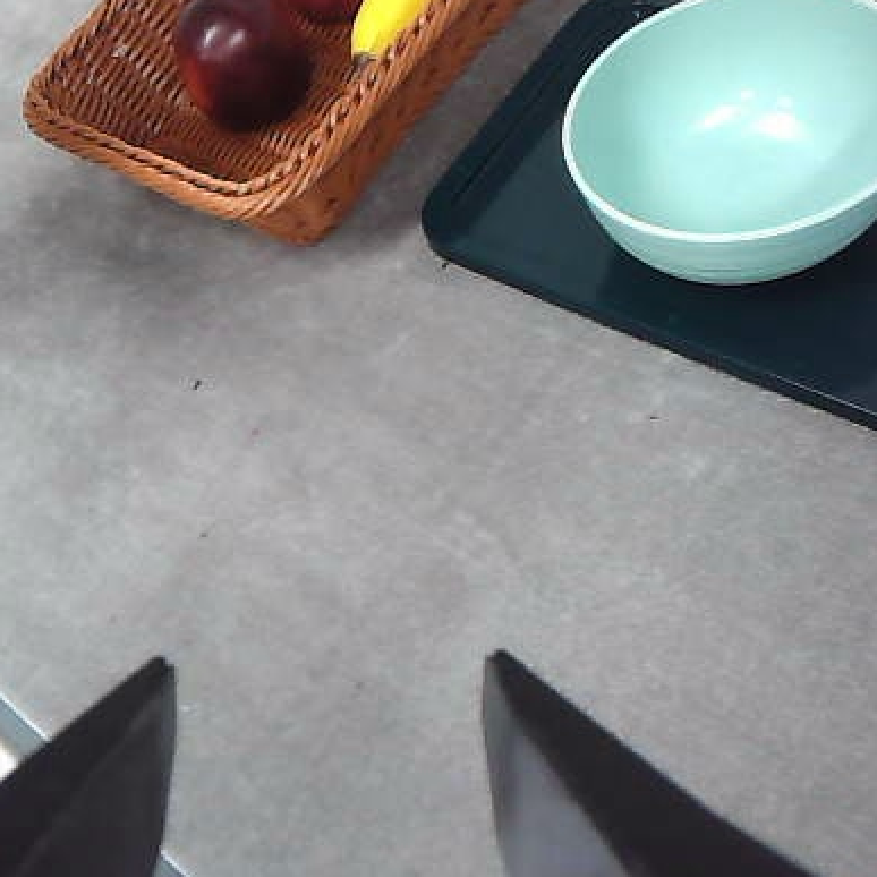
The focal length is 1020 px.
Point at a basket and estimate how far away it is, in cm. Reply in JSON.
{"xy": [150, 130], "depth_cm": 54.4}
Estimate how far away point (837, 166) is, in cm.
38.5
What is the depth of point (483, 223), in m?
0.444
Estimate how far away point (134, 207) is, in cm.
53.7
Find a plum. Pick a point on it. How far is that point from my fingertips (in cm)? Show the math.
Where the fingertips would meet: at (332, 688), depth ≈ 12.3 cm
Plum: at (241, 44), depth ≈ 48.0 cm
Forward = object depth - fingertip depth = 48.0 - 12.3 = 35.7 cm
Right of the fingertips ≈ -4.0 cm
Down from the fingertips ≈ -21.7 cm
Distance = sqrt(forward^2 + right^2 + down^2) = sqrt(35.7^2 + (-4.0)^2 + (-21.7)^2) = 42.0 cm
